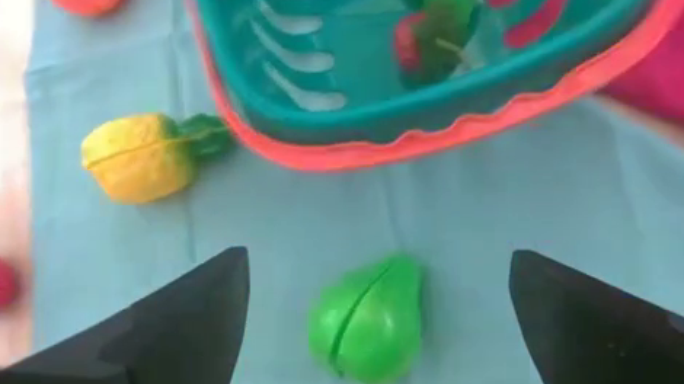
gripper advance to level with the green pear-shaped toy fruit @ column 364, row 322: 2.7 in.
